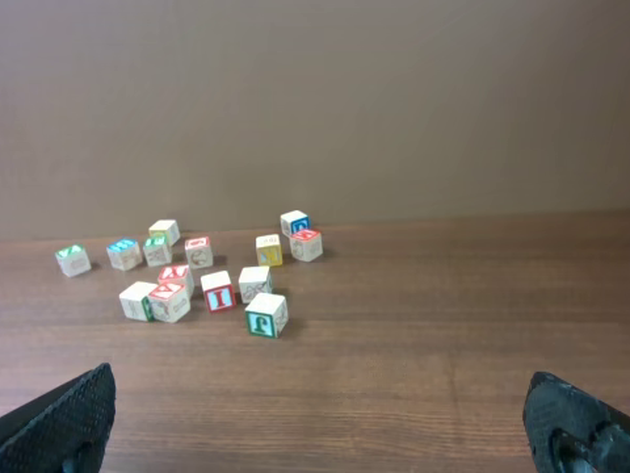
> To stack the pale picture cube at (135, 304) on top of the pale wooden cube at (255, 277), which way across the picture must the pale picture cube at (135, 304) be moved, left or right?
Right.
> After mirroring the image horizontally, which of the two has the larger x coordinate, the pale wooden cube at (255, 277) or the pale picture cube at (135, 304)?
The pale picture cube.
